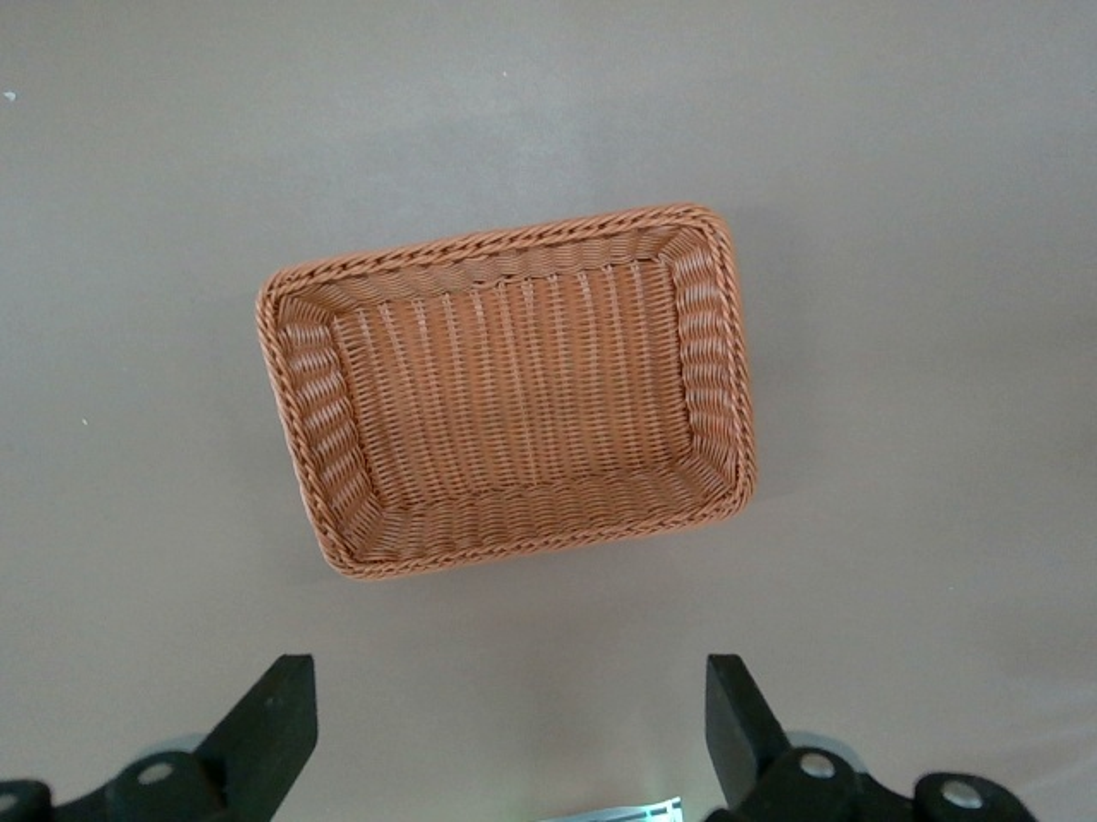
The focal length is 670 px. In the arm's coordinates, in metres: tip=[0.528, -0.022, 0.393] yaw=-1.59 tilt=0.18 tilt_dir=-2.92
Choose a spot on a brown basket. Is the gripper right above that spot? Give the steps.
Brown basket: pixel (497, 394)
Where the gripper would land: (519, 370)
Gap right in the image ≈ -0.019 m
Gap up in the image ≈ -0.020 m
Image right, in the arm's axes = (cos(yaw), sin(yaw)) = (cos(-1.59), sin(-1.59)) = (-0.019, -1.000)
Image up, in the arm's axes = (-sin(yaw), cos(yaw)) = (1.000, -0.019)
Move = gap right × image right + gap up × image up = -0.019 × (-0.019, -1.000) + (-0.020) × (1.000, -0.019) = (-0.020, 0.019) m
Target = tip + move = (0.528, -0.022) + (-0.020, 0.019) = (0.508, -0.003) m
Distance to move = √((-0.020)² + 0.019²) = 0.028 m
Lined up (within 0.02 m)? 0.028 ≥ 0.02, so no
